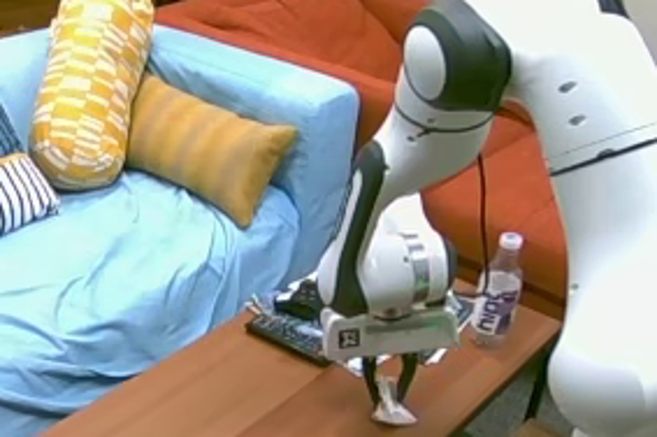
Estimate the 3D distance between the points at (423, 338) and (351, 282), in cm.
25.3
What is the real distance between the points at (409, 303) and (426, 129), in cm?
26.0
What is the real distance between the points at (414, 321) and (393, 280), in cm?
19.6
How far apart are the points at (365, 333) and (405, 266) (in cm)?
20.1
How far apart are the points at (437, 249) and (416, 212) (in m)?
0.070
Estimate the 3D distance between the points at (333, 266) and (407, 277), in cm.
9.4
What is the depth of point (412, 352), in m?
1.370
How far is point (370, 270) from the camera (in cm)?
114.3
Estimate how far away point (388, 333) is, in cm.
134.5
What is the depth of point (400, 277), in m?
1.163
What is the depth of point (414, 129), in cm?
101.6
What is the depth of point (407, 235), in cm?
119.5
